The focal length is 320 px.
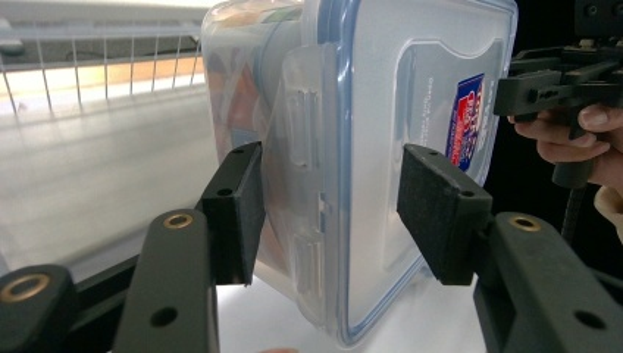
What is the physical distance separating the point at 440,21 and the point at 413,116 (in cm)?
4.4

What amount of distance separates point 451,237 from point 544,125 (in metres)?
0.23

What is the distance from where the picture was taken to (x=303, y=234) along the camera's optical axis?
0.399ft

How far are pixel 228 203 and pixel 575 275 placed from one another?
7.4cm

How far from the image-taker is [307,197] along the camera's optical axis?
112 mm

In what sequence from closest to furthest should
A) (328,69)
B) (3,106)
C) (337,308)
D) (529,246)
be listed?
(529,246)
(328,69)
(337,308)
(3,106)

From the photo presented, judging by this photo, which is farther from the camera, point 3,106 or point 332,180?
point 3,106

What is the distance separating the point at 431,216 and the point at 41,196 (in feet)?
0.97

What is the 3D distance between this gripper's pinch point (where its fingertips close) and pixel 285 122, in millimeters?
19

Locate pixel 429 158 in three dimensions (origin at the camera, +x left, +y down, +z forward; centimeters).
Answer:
(-3.7, -0.6, 9.9)

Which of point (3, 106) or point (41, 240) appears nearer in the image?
point (41, 240)

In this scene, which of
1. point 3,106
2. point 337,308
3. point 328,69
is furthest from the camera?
point 3,106

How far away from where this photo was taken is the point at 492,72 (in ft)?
0.70

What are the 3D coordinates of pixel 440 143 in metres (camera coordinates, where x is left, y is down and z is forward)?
(-0.072, -0.019, 0.179)

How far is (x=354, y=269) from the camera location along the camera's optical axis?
124mm

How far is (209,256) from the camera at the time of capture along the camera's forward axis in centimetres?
6.6

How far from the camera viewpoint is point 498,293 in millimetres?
74

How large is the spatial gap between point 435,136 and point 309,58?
0.10 meters

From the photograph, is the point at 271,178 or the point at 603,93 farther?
the point at 603,93

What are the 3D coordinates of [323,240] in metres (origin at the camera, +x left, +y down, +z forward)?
(-0.004, 0.023, 0.114)

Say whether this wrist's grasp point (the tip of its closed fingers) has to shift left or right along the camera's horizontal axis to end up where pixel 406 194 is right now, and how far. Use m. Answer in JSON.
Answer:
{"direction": "right", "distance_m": 0.029}

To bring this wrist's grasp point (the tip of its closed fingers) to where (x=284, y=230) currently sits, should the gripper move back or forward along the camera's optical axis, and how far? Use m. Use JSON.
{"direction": "forward", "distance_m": 0.024}

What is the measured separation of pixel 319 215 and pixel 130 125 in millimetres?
298

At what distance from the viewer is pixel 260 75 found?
115mm

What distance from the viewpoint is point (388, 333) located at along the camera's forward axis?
1.067ft

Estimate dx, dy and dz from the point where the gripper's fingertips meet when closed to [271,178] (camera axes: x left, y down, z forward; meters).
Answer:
(0.021, 0.005, 0.020)

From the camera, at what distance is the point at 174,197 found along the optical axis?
0.30 meters
